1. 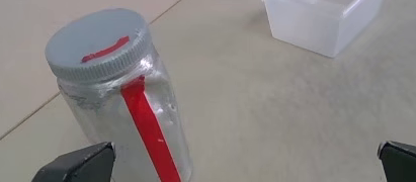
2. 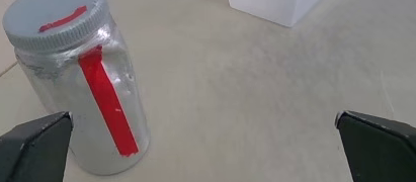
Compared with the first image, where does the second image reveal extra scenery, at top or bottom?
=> Bottom.
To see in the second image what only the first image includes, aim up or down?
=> Up.
